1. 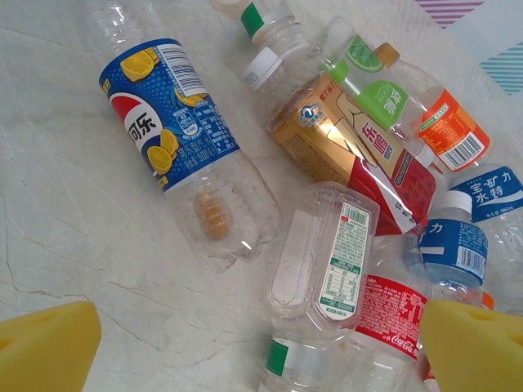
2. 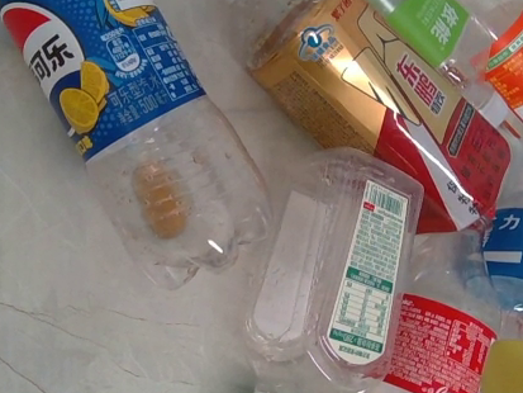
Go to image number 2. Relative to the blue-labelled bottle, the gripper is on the right.
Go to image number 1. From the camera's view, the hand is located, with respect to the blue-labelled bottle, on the right.
